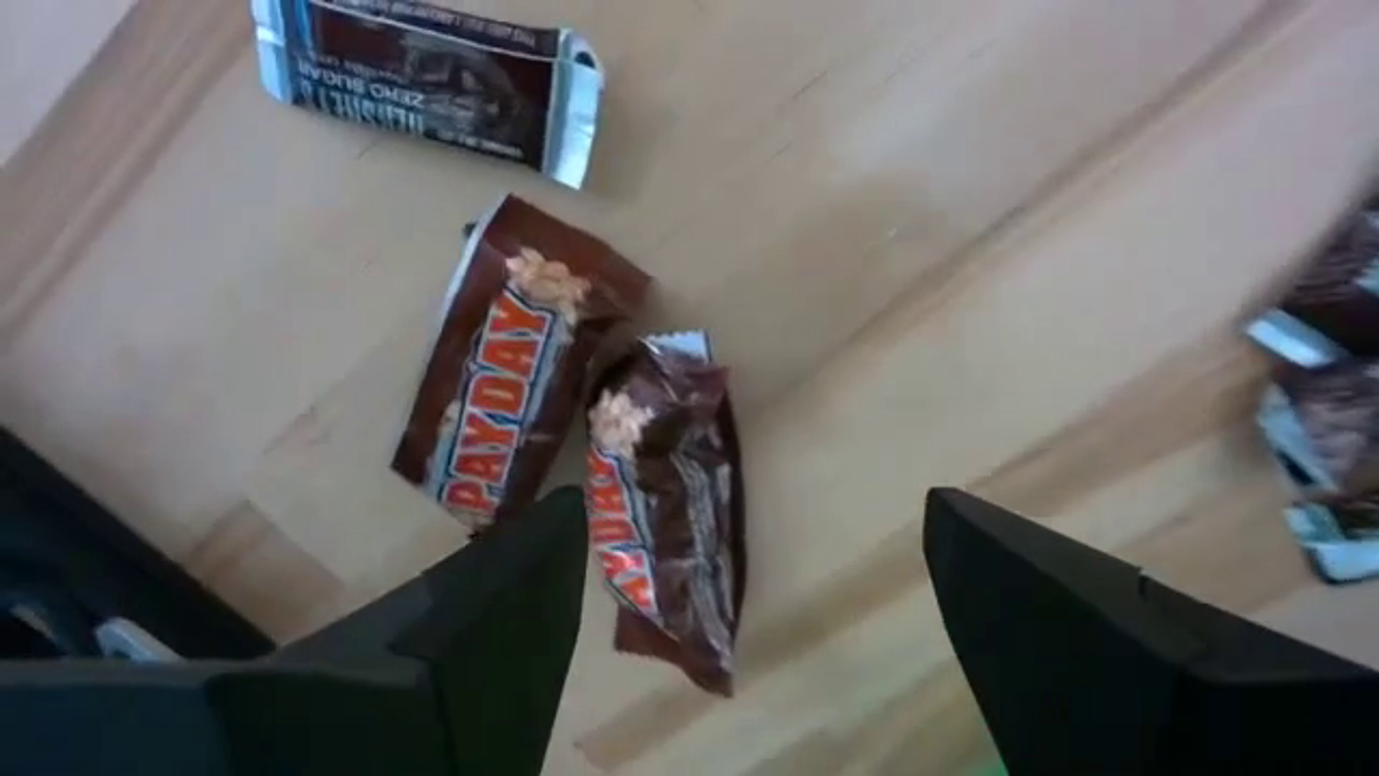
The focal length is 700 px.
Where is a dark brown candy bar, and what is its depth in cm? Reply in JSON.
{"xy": [662, 488], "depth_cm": 17.0}
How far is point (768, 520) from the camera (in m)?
0.196
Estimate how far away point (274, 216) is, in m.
0.170
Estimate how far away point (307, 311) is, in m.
0.178
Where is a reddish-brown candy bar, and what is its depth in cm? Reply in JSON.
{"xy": [548, 287], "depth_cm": 15.6}
